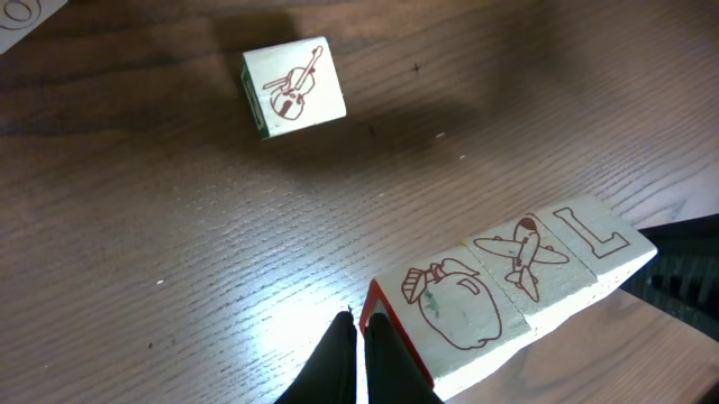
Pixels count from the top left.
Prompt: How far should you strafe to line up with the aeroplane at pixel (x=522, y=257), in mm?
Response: right 46 millimetres

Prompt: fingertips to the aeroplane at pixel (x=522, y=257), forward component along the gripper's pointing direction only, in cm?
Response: ~1.4 centimetres

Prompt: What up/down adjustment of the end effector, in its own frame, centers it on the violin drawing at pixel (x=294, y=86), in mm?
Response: up 52 millimetres

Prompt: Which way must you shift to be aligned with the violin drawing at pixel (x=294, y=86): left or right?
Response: left

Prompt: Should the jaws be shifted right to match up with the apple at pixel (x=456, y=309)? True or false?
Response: true

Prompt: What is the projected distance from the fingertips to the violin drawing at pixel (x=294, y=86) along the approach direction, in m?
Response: ~0.063 metres

